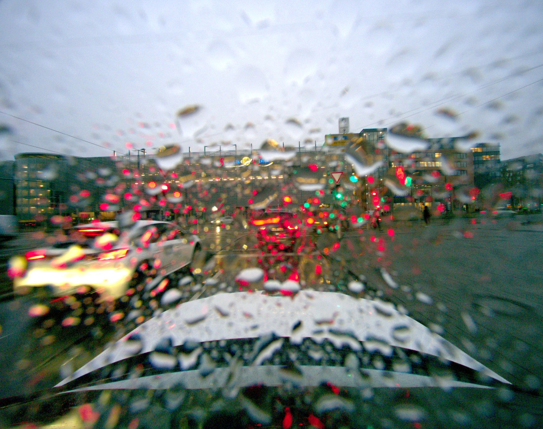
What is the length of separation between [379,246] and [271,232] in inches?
176

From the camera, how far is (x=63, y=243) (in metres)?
3.27

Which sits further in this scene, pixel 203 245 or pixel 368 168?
pixel 368 168

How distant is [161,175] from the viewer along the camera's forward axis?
11.3 m

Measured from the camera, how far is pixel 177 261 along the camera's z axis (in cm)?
497

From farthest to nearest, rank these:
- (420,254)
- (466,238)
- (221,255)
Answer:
1. (466,238)
2. (221,255)
3. (420,254)

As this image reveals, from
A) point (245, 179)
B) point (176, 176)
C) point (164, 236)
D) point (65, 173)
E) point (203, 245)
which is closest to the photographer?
point (164, 236)

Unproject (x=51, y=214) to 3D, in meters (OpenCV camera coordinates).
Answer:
(-77.68, 0.47, 70.58)

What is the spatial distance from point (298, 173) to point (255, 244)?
21.0 ft

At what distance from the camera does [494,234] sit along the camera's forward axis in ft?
32.0

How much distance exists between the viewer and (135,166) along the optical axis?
35.2 feet

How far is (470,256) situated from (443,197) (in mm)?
32697

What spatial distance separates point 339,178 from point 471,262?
787 cm

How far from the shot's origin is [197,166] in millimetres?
12050

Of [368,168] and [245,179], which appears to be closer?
[368,168]

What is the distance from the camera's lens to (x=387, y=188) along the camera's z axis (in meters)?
11.5

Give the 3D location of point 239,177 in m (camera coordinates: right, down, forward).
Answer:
(-11.82, -11.81, 67.42)

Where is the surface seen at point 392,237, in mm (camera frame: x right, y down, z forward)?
(6400, 1274, 11108)

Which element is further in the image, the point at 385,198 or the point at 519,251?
the point at 385,198

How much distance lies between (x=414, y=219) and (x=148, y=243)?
106 ft

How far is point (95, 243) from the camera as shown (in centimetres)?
328

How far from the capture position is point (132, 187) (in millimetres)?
69466

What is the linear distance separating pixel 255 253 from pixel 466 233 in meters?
11.7
